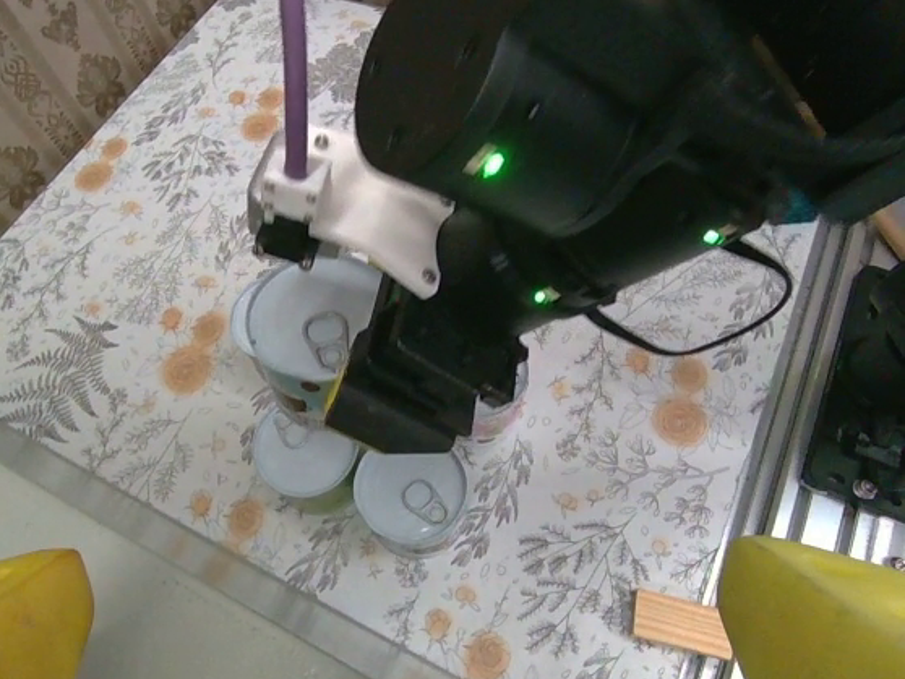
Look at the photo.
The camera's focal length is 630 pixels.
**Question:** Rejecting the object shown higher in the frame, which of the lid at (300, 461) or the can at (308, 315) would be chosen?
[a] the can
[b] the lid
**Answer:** [b] the lid

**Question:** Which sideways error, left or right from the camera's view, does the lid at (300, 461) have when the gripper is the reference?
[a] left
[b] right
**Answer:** [a] left

